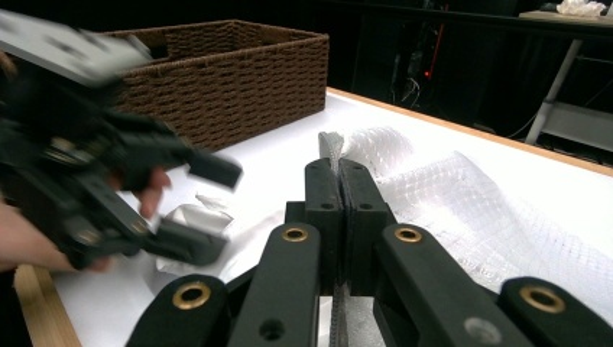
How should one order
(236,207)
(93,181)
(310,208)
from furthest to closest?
1. (236,207)
2. (93,181)
3. (310,208)

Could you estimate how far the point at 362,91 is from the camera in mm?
1603

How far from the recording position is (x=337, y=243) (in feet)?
0.263

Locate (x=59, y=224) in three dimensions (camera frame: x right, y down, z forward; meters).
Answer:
(-0.120, 0.025, 0.153)

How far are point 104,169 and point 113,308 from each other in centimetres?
11.1

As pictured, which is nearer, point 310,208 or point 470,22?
point 310,208

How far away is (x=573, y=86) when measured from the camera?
129.7 cm

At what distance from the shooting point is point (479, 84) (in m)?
1.496

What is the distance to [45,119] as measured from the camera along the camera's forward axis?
15.6 cm

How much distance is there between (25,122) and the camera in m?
0.159

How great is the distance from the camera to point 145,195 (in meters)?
0.227

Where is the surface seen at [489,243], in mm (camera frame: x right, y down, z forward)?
(151, 58, 257)

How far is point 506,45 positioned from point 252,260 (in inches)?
63.87

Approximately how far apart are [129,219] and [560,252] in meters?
0.317

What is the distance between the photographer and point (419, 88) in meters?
1.841

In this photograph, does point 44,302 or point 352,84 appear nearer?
point 44,302

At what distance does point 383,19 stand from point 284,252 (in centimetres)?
156.9
